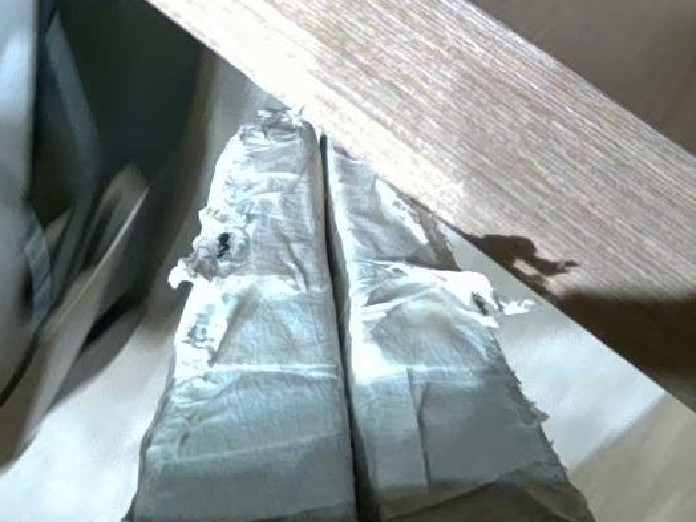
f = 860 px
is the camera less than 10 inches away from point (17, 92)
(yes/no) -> no
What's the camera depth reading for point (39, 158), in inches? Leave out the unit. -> 19.5
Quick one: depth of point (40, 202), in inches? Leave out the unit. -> 20.1
